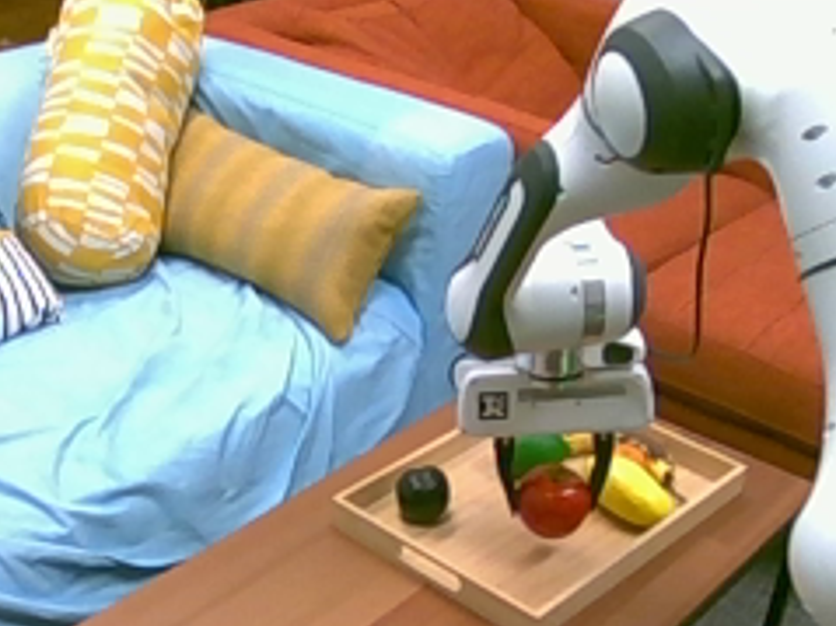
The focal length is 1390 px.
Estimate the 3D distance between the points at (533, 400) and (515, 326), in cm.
19.5
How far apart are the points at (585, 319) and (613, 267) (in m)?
0.053
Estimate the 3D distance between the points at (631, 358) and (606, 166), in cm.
34.0
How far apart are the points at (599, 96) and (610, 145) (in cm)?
3.9
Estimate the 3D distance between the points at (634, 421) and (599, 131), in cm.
42.6
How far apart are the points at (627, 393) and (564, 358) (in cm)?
8.8
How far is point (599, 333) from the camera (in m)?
1.266
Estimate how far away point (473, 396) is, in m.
1.422
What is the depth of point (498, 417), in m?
1.431
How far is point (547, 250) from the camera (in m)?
1.153
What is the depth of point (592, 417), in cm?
142.2
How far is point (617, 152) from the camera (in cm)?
105.6
